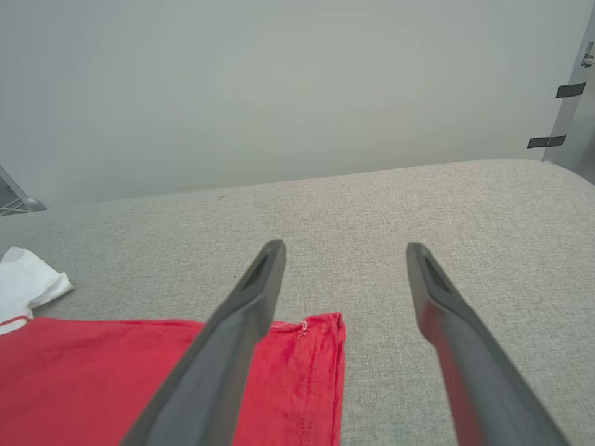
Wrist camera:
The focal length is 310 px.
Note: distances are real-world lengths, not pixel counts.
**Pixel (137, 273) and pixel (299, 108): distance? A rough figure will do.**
38 cm.

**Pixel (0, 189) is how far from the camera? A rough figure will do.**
159 cm.

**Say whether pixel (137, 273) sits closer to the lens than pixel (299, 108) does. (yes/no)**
Yes.

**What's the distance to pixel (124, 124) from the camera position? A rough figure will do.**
63 cm.

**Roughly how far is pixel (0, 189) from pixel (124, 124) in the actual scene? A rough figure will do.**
147 cm.

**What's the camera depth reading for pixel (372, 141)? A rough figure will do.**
56 cm.

